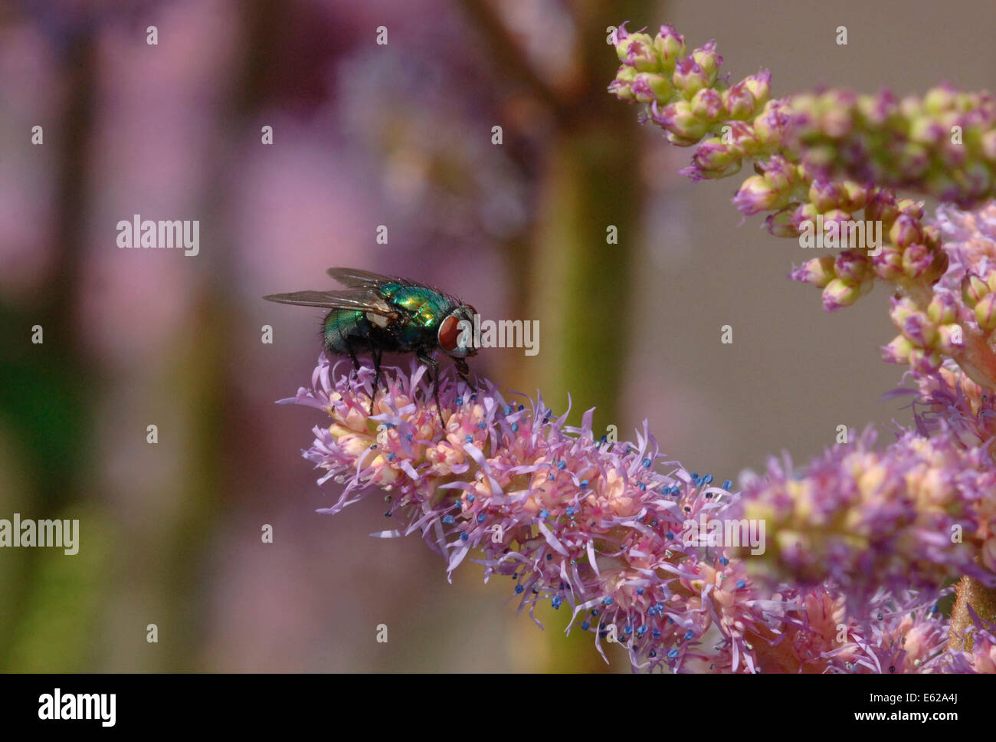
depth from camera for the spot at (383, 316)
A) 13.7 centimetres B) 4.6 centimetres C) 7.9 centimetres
C)
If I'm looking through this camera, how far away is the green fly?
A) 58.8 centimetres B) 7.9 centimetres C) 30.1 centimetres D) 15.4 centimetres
B)
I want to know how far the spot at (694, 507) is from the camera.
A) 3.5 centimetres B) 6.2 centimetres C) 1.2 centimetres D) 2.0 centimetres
B)
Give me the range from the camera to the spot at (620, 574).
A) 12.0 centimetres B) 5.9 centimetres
B)
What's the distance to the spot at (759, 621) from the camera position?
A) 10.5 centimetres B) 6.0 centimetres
B)
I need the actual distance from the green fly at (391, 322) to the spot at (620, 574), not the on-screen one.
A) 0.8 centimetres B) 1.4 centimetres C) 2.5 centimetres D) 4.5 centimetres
C)
